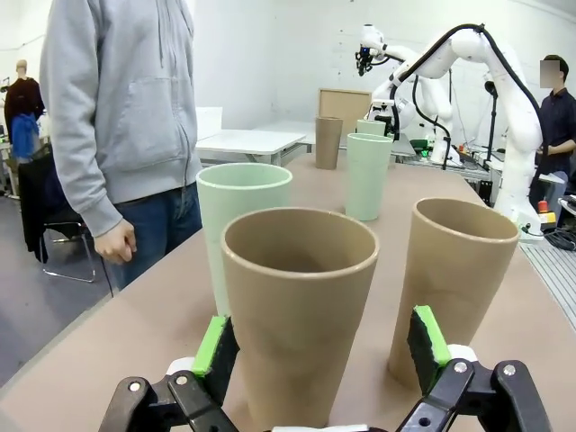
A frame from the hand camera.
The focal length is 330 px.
lens-to-pixel (485, 147) distance (millimetres) = 2673
pixel (442, 283) camera depth (millimetres) = 208
camera-to-pixel (416, 17) distance (millimetres) = 2903
measured depth of pixel (40, 379) (millimetres) = 221
pixel (404, 71) depth value (millimetres) = 985
camera-to-pixel (483, 250) distance (millimetres) = 183
spatial distance pixel (428, 113) to pixel (483, 250) (millimetres) = 1939
